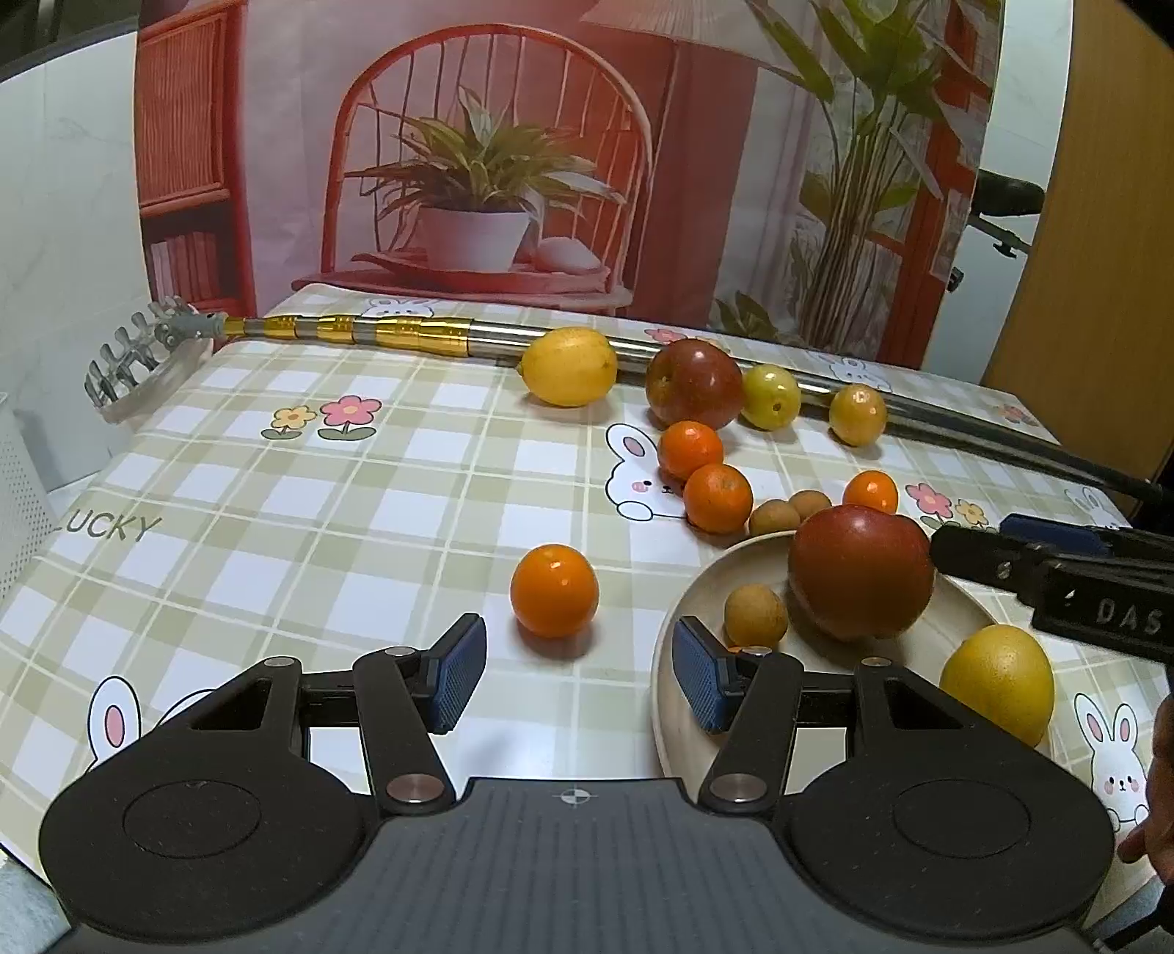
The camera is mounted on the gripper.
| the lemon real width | 64 mm |
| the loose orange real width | 35 mm |
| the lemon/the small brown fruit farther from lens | The lemon |
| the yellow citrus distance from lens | 160 mm |
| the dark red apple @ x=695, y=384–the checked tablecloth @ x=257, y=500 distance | 265 mm |
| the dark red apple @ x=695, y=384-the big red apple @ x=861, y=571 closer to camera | The big red apple |
